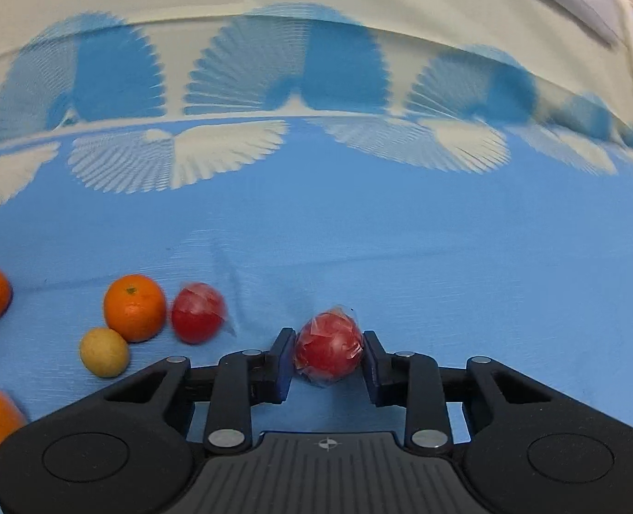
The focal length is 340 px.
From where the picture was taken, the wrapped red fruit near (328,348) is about 124 mm away.
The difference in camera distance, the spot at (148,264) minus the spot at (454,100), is -250 mm.
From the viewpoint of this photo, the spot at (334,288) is 195 mm away.
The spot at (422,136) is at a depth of 387 mm.
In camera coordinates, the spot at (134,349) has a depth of 156 mm.
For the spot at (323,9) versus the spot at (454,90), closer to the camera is the spot at (323,9).
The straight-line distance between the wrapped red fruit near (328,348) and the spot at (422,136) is 342 mm.
